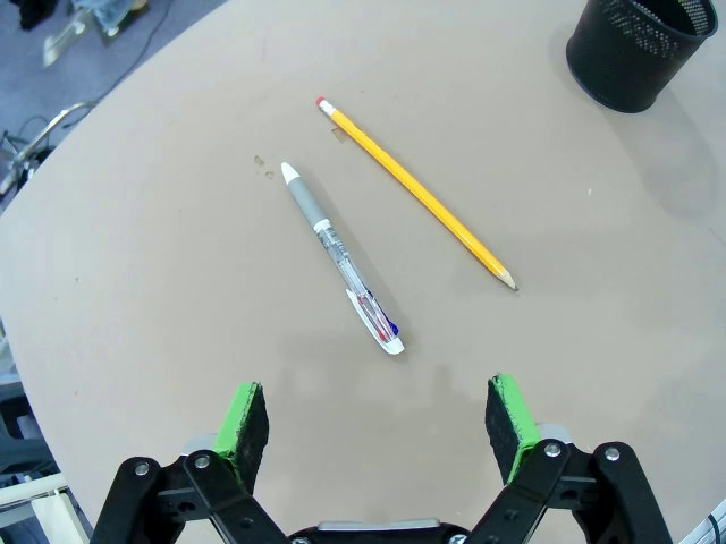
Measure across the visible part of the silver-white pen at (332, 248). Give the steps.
Real span ≈ 14.1 cm
Opposite edges: (281, 167), (398, 354)
Apparent span = sqrt((398 - 281)^2 + (354 - 167)^2) = 221 px
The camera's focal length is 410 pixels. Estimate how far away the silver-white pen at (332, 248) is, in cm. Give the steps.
Depth = focal length * real span / apparent span = 410 * 14.1 / 221 = 26.2 cm
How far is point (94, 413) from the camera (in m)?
0.271
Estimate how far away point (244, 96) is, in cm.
27.9
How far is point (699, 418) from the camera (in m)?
0.203
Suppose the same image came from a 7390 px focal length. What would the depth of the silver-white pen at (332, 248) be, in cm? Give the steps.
Depth = focal length * real span / apparent span = 7390 * 14.1 / 221 = 471.5 cm
